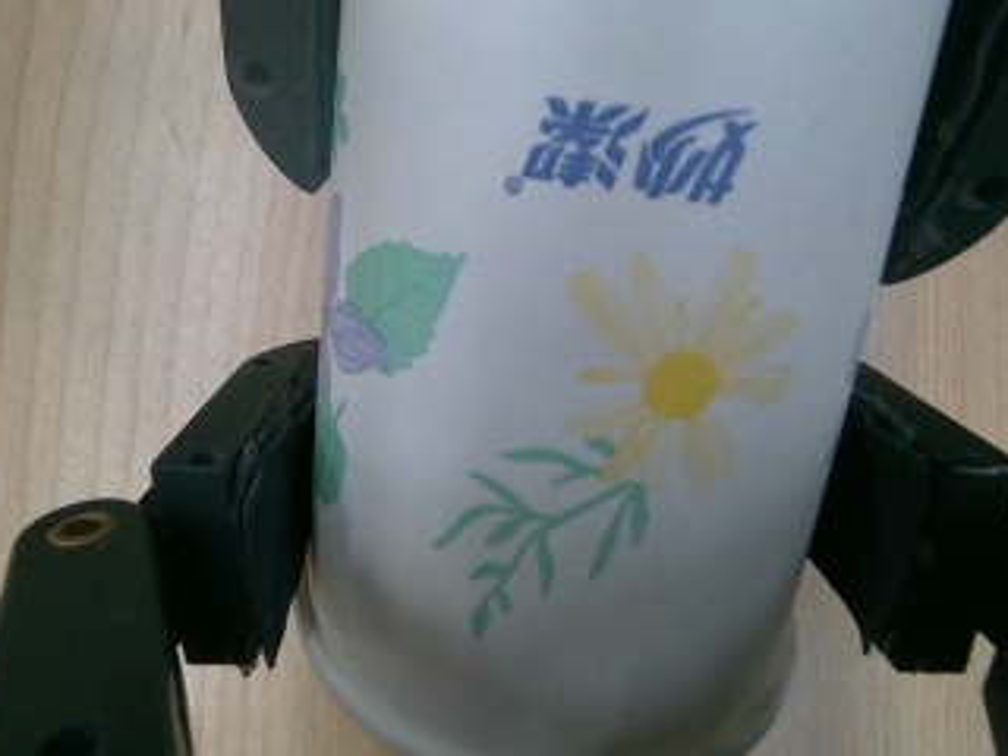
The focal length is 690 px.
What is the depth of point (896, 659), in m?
0.061
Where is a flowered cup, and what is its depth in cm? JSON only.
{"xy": [622, 165], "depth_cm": 4.2}
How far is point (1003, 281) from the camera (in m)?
0.161
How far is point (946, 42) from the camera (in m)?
0.053
